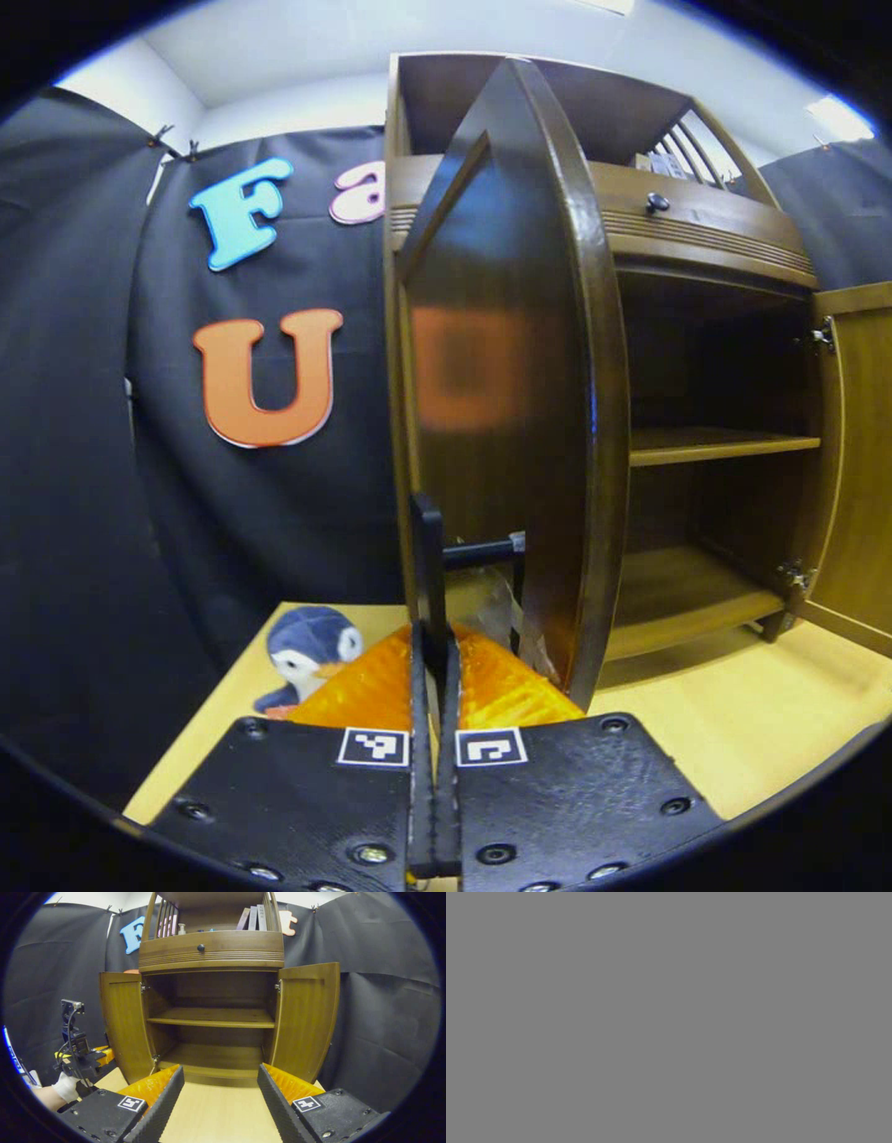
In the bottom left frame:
- What depth does the camera see the books at pixel (253, 918) at, in mm? Just the number.
= 601
- Which is further into the scene, the shoe cabinet at pixel (210, 993) or the pale table at pixel (215, 1117)?
= shoe cabinet
- Which is closer to the camera if you compare the spot at pixel (204, 1037) and the spot at pixel (268, 903)?
= spot at pixel (268, 903)
- Distance of the spot at pixel (118, 922) from the lens, in mm? Just the number.
= 757
- Length of the straight line joining the spot at pixel (268, 903) and the books at pixel (253, 918), in mm? Just the number.
= 129
- I'm trying to tell which is farther from the camera, the spot at pixel (150, 1031) or the spot at pixel (277, 967).
= spot at pixel (150, 1031)
- camera to the spot at pixel (273, 1107) distance pls
Answer in mm. Just the number.
= 91
- Camera distance of the spot at pixel (238, 1103), in mm? Just the number.
= 540
